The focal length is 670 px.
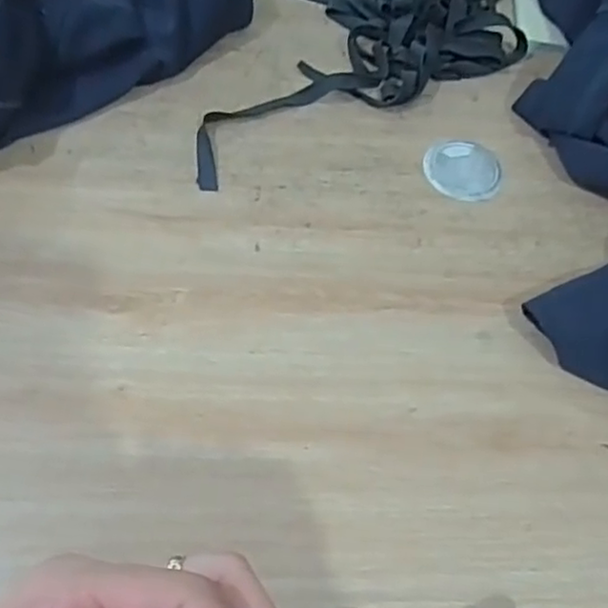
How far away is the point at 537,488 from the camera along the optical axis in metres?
0.437

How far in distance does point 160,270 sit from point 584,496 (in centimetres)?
32.6

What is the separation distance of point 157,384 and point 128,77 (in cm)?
28.3

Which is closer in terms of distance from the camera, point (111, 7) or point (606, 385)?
point (606, 385)

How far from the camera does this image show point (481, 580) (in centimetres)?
40.9

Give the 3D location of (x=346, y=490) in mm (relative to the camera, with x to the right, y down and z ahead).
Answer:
(26, 117, 424)

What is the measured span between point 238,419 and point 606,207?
1.167ft

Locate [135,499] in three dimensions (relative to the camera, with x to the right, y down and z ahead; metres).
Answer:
(-0.103, 0.120, 0.407)

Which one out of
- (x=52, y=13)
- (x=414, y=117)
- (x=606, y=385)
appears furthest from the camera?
(x=414, y=117)

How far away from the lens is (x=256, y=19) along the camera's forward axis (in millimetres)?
632

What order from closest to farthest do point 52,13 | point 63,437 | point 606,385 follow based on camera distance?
point 63,437 < point 606,385 < point 52,13

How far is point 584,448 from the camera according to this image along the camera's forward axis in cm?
45.4

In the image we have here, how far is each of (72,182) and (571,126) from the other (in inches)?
16.07

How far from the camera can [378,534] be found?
41.4 centimetres

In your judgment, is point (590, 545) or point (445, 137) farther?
point (445, 137)

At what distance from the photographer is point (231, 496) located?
0.414 metres

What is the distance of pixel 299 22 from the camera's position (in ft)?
2.088

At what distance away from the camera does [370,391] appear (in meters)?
0.459

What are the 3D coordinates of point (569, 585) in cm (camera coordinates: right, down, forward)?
(15.8, 16.8, 41.1)

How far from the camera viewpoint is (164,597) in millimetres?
174

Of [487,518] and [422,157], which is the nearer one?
[487,518]

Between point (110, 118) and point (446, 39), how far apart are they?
1.032 feet

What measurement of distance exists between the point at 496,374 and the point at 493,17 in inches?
14.16
